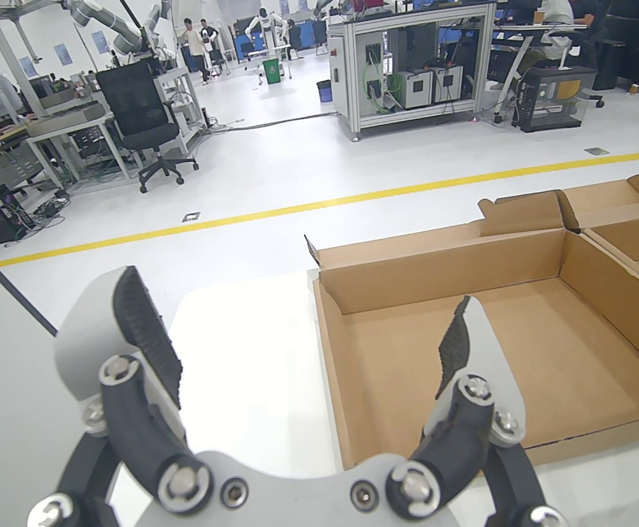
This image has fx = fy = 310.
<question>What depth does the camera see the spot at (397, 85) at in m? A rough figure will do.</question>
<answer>Approximately 3.0 m</answer>
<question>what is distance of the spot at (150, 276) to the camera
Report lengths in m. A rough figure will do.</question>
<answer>Approximately 1.8 m</answer>
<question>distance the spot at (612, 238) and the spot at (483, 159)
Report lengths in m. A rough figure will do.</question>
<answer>Approximately 2.2 m</answer>
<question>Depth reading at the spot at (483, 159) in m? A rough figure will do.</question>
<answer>Approximately 2.3 m</answer>
